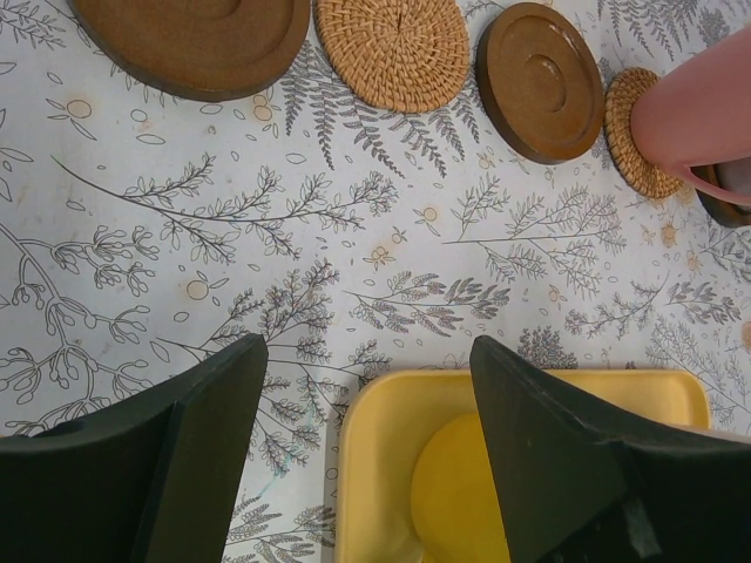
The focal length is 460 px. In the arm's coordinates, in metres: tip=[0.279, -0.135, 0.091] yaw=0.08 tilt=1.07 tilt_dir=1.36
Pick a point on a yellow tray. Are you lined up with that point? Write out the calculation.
Yellow tray: pixel (403, 407)
Going straight down, the gripper lands at: (291, 344)
Offset right in the picture ~ 0.060 m
Offset up in the picture ~ -0.034 m
Picture right, in the arm's axes = (cos(yaw), sin(yaw)) = (cos(0.08), sin(0.08)) = (0.997, 0.080)
Picture up, in the arm's axes = (-sin(yaw), cos(yaw)) = (-0.080, 0.997)
Move = offset right * picture right + offset up * picture up = 0.060 * (0.997, 0.080) + (-0.034) * (-0.080, 0.997) = (0.063, -0.029) m
Goal = tip + move = (0.279, -0.135) + (0.063, -0.029) = (0.342, -0.164) m
Length of the move = sqrt(0.063**2 + (-0.029)**2) = 0.069 m
Lined up (within 0.02 m)? 0.069 >= 0.02, so no
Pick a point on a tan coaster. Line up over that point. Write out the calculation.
Tan coaster: pixel (400, 52)
Going straight down, the gripper lands at: (291, 344)
Offset right in the picture ~ 0.056 m
Offset up in the picture ~ 0.165 m
Picture right, in the arm's axes = (cos(yaw), sin(yaw)) = (cos(0.08), sin(0.08)) = (0.997, 0.080)
Picture up, in the arm's axes = (-sin(yaw), cos(yaw)) = (-0.080, 0.997)
Move = offset right * picture right + offset up * picture up = 0.056 * (0.997, 0.080) + 0.165 * (-0.080, 0.997) = (0.043, 0.169) m
Goal = tip + move = (0.279, -0.135) + (0.043, 0.169) = (0.322, 0.034) m
Length of the move = sqrt(0.043**2 + 0.169**2) = 0.174 m
Lined up before moving (within 0.02 m)? 0.174 >= 0.02, so no
